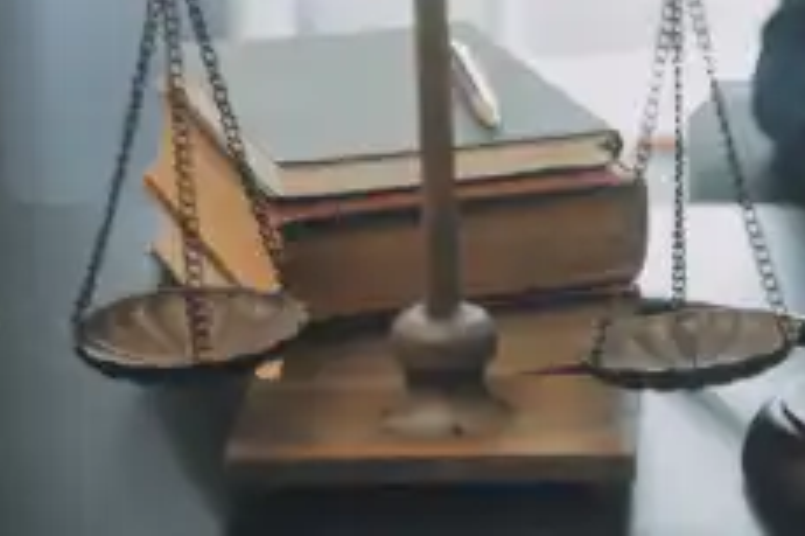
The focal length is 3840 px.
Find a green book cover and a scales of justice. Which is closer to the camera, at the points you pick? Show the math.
Green book cover: pixel (379, 113), depth ≈ 174.0 cm
Scales of justice: pixel (439, 320), depth ≈ 156.3 cm
Comparison: 156.3 < 174.0
Answer: scales of justice
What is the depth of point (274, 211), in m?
1.650
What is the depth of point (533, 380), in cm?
162.2
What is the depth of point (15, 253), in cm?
188.4
